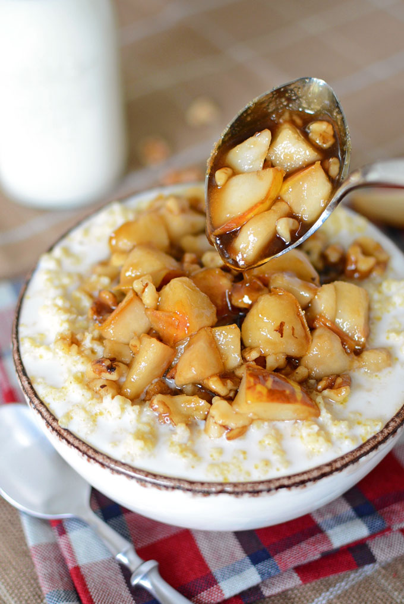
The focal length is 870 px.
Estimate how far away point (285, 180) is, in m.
0.313
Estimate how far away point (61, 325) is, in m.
0.308
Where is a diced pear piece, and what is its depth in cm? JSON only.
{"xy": [272, 397], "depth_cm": 27.5}
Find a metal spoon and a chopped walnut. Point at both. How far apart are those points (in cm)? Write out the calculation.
Metal spoon: at (316, 104), depth ≈ 32.4 cm
Chopped walnut: at (365, 258), depth ≈ 32.9 cm
Gap across the image ≈ 6.0 cm
Depth gap = 32.9 - 32.4 = 0.5 cm
Straight-line distance = √(gap across the image² + depth gap²) = √(6.0² + 0.5²) = 6.0 cm
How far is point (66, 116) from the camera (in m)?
0.424
